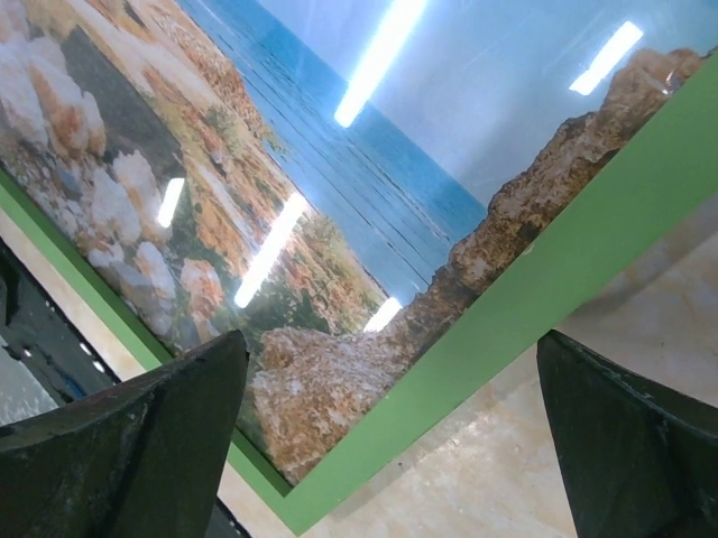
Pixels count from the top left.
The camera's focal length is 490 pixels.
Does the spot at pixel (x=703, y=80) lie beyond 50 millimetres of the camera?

Yes.

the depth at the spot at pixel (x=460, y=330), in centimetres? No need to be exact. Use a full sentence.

In this image, the depth of the spot at pixel (x=460, y=330) is roughly 15 centimetres.

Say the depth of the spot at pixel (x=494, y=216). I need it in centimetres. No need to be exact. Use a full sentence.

The z-distance from the camera to the spot at pixel (x=494, y=216) is 14 centimetres.

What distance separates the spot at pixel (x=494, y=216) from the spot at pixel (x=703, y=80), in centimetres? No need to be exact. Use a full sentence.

The Euclidean distance from the spot at pixel (x=494, y=216) to the spot at pixel (x=703, y=80) measures 6 centimetres.

